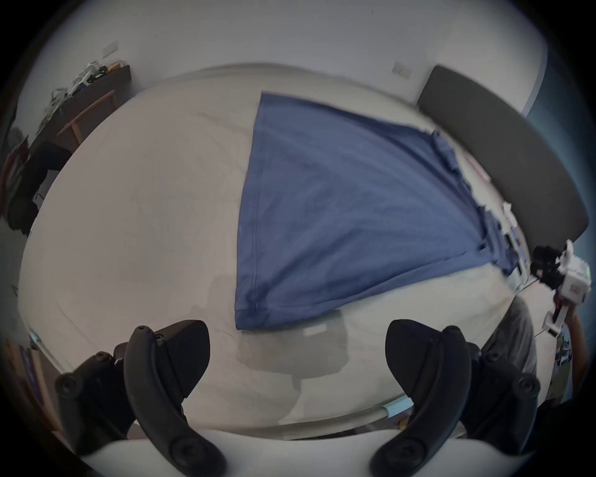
The shirt at pixel (x=338, y=209) is at a depth of 21.0 centimetres.
Pixel (x=367, y=373) is at a depth of 12.9 centimetres.
Pixel (x=435, y=262) is at a depth of 19.8 centimetres.
Pixel (x=335, y=306) is at a depth of 15.5 centimetres.
Pixel (x=156, y=294) is at a depth of 12.9 centimetres.
Pixel (x=247, y=114) is at a depth of 31.4 centimetres.
From the lens, pixel (x=296, y=153) is about 25.5 centimetres away.
The distance from the shirt at pixel (x=338, y=209) to pixel (x=247, y=114) is 30.6 centimetres.
